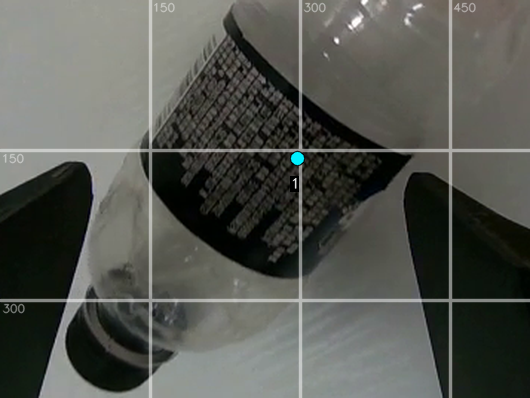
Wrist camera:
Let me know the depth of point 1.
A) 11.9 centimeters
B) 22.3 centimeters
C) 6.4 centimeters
A
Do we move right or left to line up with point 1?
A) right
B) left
A
